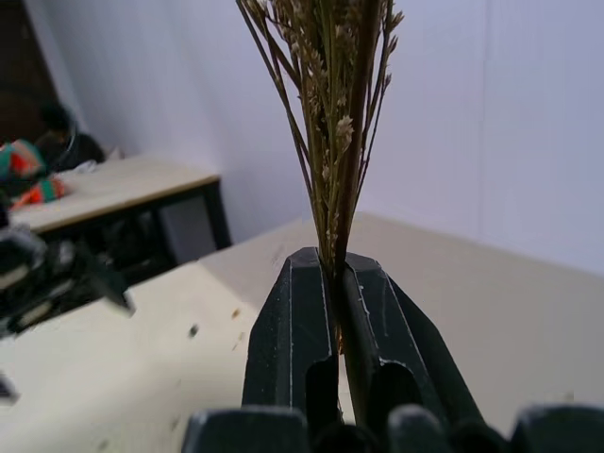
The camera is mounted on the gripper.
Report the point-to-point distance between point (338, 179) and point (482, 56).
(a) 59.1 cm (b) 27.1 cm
a
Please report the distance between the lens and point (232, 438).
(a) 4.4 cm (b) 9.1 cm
a
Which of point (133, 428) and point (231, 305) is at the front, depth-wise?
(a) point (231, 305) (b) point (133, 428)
b
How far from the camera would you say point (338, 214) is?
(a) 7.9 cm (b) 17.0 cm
a
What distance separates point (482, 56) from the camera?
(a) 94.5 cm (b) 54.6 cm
b
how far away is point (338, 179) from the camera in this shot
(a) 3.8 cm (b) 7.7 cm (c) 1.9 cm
b
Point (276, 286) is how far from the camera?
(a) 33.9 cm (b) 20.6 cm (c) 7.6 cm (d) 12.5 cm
c
